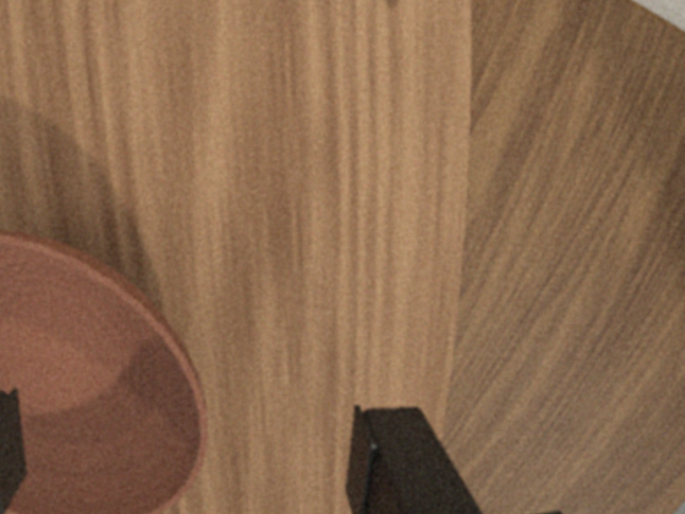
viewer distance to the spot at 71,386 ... 275 millimeters
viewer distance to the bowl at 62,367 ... 270 millimeters
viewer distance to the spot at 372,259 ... 257 millimeters
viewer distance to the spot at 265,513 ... 321 millimeters
